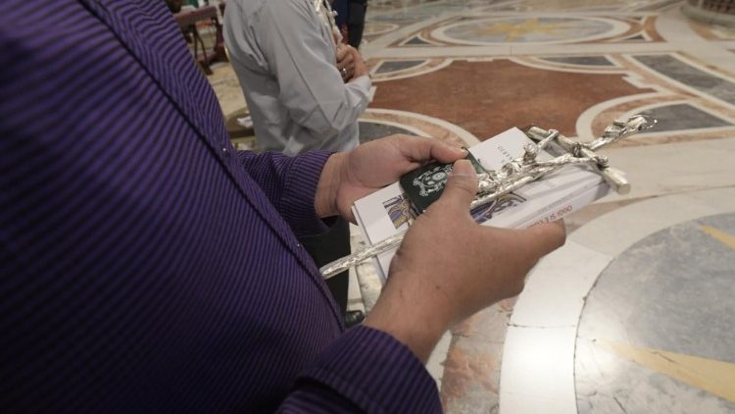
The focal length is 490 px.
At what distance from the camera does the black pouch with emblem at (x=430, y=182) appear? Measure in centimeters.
46.9
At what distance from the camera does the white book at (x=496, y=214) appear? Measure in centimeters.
43.6
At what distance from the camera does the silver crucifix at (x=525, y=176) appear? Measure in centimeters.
45.1
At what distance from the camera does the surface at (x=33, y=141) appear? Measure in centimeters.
23.5
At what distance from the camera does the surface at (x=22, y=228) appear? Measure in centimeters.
23.5
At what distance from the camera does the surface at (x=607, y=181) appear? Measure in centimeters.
43.8
